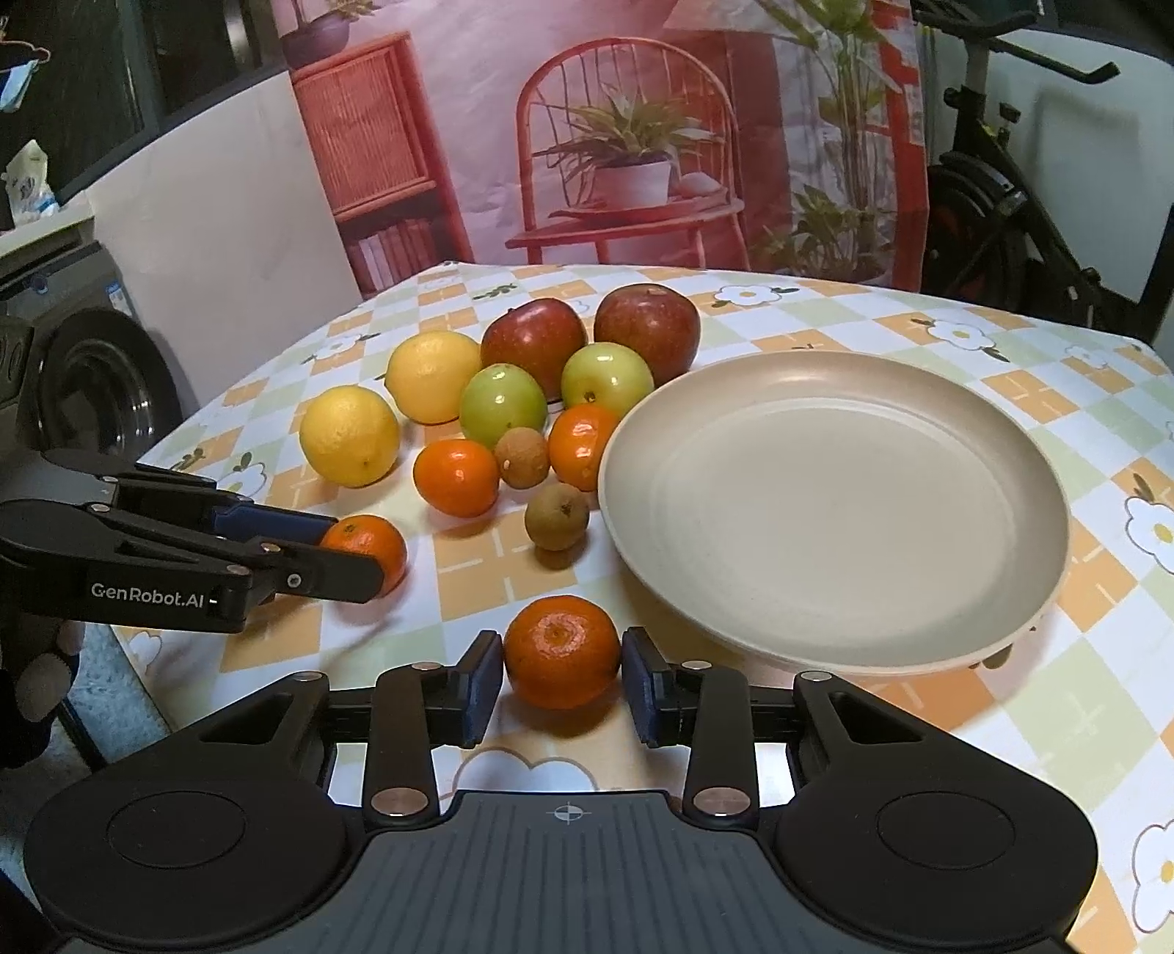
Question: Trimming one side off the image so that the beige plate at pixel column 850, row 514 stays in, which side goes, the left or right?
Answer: left

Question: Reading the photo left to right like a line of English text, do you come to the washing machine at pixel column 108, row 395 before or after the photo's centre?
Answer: before

